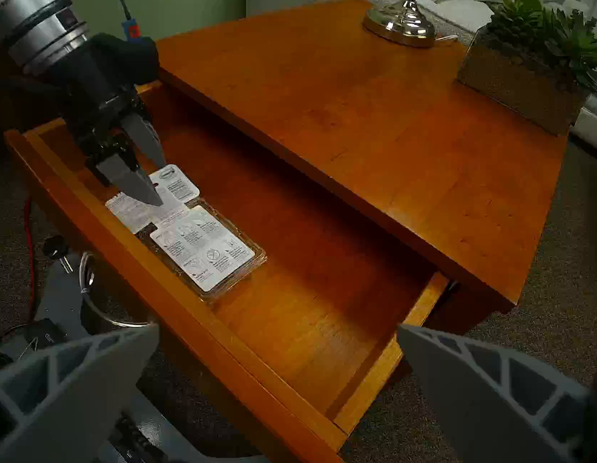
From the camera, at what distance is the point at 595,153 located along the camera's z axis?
1.864 m

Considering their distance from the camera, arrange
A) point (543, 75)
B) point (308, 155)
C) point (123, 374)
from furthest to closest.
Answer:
point (543, 75)
point (308, 155)
point (123, 374)

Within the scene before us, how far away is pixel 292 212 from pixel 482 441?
391mm

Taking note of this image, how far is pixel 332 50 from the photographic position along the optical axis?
0.559 m

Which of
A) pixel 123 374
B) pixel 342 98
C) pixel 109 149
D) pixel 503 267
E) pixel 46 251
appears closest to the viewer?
pixel 123 374

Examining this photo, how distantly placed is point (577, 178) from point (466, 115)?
1616 millimetres

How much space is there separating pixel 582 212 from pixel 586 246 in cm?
23.7

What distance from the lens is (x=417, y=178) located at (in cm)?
37.8

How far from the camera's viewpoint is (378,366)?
265 mm

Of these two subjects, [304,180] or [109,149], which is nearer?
[109,149]

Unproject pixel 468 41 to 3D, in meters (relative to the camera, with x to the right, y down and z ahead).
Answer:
(0.387, -0.431, 0.749)

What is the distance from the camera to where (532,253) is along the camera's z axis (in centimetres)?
34.0

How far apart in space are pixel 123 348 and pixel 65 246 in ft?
2.550

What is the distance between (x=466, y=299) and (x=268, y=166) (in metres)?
0.310

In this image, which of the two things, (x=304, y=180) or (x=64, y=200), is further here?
(x=304, y=180)

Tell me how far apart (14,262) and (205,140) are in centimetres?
74.4

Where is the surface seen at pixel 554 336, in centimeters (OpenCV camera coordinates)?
(79.7, 32.3, 100.3)

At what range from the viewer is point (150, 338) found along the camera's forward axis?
3.89 inches

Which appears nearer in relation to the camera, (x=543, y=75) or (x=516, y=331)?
(x=543, y=75)

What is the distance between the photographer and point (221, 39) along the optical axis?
0.515m

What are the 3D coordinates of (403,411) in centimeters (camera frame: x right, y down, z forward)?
(25.6, 43.2, 80.9)

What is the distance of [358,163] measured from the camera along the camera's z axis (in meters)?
0.376

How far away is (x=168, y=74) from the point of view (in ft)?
1.425
